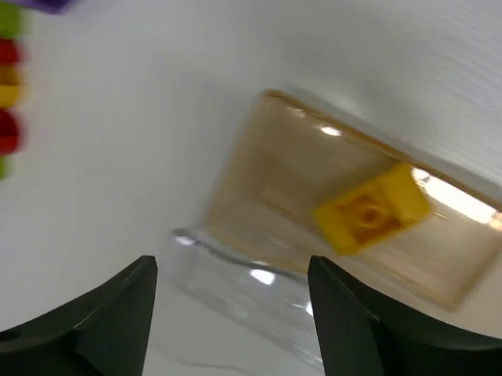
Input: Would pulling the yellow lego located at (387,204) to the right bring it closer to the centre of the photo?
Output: No
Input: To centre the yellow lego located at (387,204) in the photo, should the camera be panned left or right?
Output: Right
